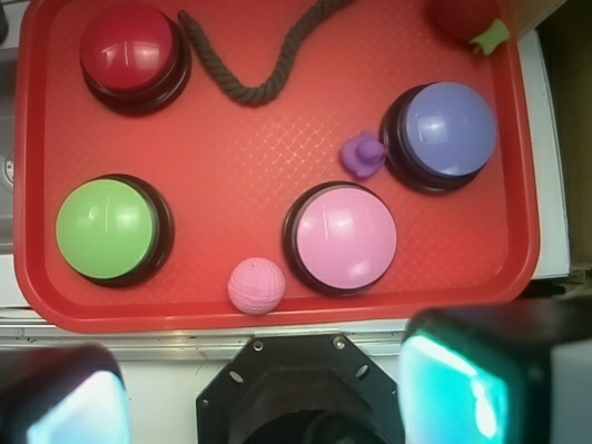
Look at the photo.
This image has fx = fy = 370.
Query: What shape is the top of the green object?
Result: Round, like a dome
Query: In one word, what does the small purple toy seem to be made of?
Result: Rubber
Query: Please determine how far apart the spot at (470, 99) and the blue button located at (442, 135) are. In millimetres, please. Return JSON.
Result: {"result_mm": 37}
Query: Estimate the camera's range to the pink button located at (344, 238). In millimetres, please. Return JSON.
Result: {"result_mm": 257}
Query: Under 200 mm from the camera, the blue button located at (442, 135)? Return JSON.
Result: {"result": false}
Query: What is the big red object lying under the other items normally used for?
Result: It is a tray, normally used for carrying or holding things.
